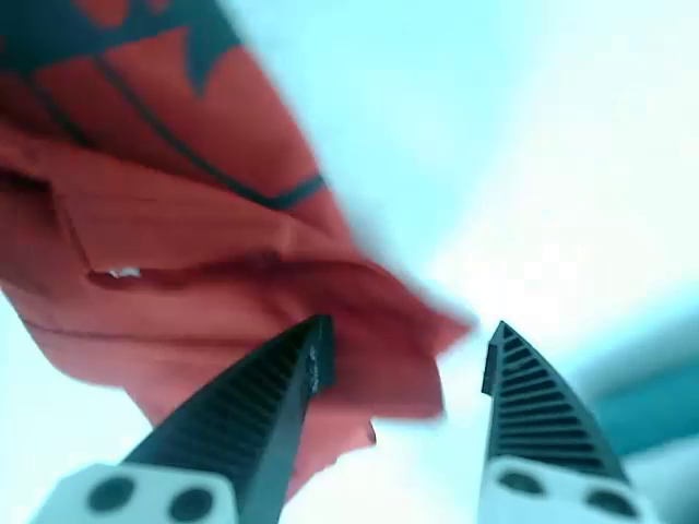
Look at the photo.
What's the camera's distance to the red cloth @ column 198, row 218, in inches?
5.9
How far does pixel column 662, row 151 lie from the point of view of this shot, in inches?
6.2
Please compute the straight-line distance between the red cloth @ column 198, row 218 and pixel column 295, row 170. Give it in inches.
1.3
